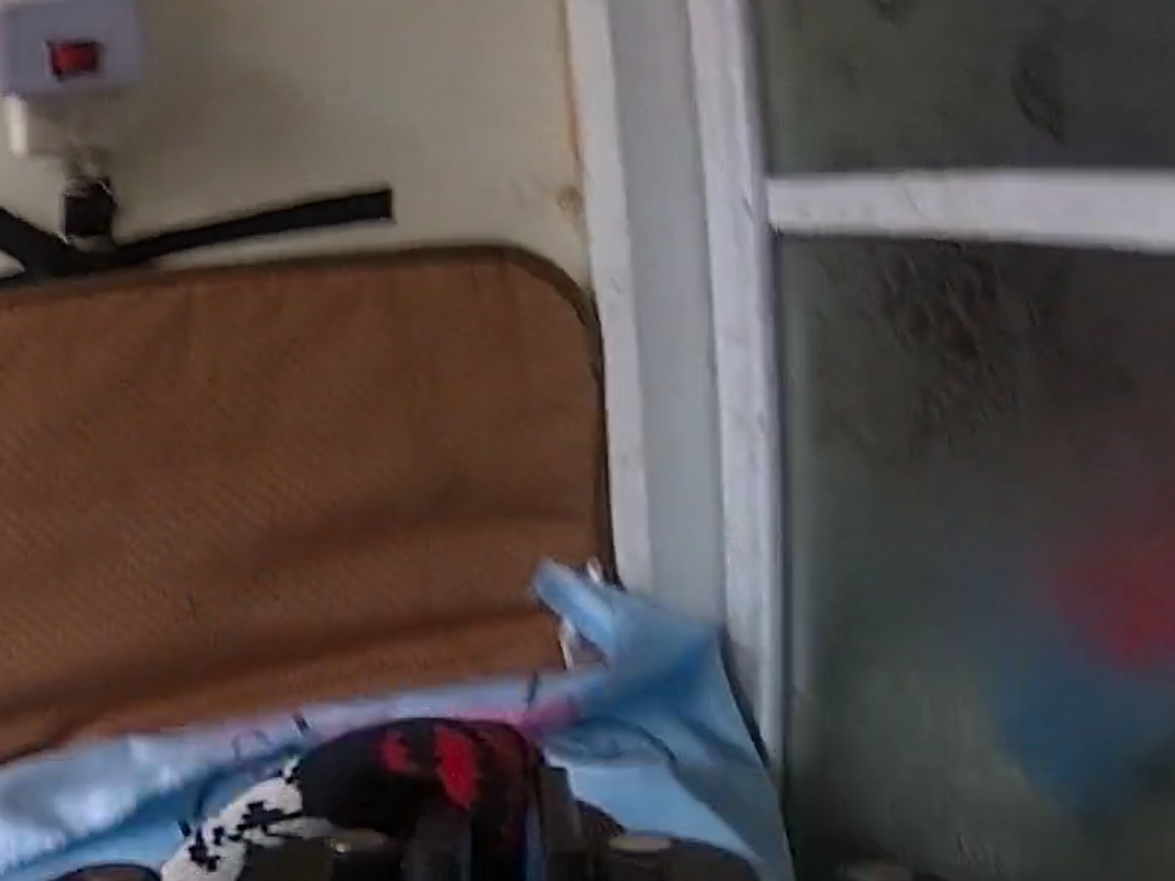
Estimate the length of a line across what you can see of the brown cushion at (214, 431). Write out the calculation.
True size ≈ 20.2 cm
Edges: (186, 270), (263, 710)
Apparent size = √((263 − 186)² + (710 − 270)²) = 447 px
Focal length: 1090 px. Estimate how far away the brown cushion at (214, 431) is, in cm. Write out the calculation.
Depth = focal length × true size / apparent size = 1090 × 20.2 / 447 = 49.3 cm
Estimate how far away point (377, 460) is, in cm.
50.1
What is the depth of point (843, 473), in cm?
49.3
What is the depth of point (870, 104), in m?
0.43
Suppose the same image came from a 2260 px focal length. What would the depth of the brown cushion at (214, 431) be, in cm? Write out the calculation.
Depth = focal length × true size / apparent size = 2260 × 20.2 / 447 = 102.1 cm
